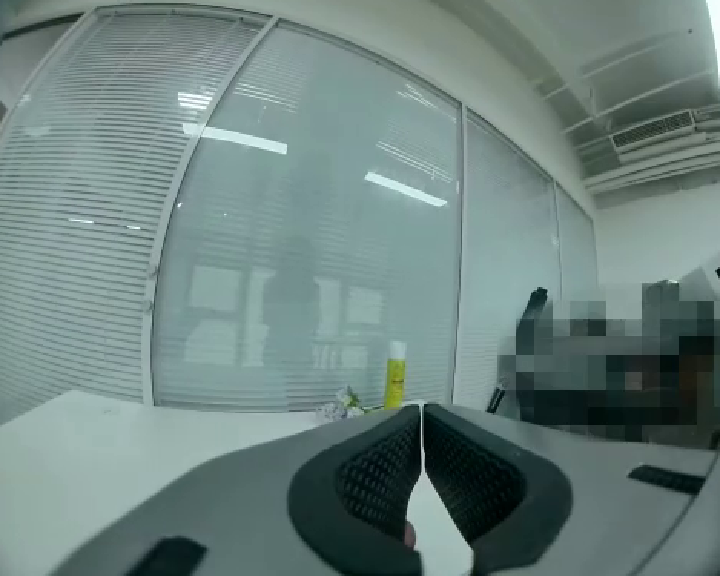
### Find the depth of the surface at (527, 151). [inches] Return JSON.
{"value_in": 51.5}

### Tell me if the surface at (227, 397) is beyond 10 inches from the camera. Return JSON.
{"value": true}

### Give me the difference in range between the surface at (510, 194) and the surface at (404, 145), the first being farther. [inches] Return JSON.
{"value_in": 9.9}

